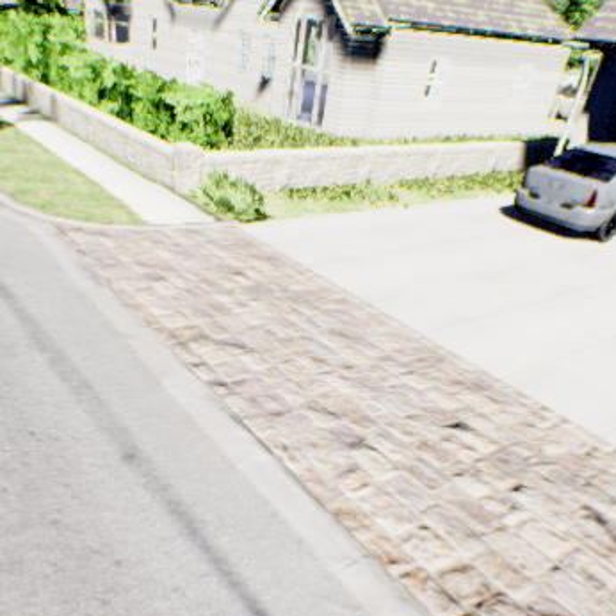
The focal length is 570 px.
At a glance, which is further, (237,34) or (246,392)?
(237,34)

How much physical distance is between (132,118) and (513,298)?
1128 cm

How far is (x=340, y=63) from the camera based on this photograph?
68.4 ft

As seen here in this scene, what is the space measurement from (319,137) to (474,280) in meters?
12.0

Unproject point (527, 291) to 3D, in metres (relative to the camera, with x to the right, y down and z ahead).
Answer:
(3.50, -0.17, 9.76)

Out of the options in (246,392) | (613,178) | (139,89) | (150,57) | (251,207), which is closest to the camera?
(246,392)

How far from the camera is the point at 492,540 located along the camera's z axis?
4387 millimetres

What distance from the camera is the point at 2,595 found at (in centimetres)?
328

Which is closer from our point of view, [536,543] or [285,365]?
[536,543]

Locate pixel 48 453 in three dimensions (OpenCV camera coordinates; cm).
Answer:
(-224, 125, 459)

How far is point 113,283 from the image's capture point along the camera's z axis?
790 centimetres

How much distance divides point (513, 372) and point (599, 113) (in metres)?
12.3

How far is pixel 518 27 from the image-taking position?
2426 centimetres

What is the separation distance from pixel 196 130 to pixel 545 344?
843 centimetres

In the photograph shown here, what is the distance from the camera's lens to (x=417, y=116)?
22.8 meters

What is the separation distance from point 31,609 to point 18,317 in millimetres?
4256

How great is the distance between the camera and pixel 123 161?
1411cm

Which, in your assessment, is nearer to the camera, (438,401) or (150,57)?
(438,401)

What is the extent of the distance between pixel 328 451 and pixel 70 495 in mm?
2280

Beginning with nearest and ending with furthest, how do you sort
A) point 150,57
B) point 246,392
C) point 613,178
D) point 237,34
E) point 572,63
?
point 246,392
point 613,178
point 237,34
point 150,57
point 572,63

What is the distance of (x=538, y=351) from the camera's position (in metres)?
7.75

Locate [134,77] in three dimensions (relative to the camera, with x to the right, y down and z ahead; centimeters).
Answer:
(-424, -536, 1460)

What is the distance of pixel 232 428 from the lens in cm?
526
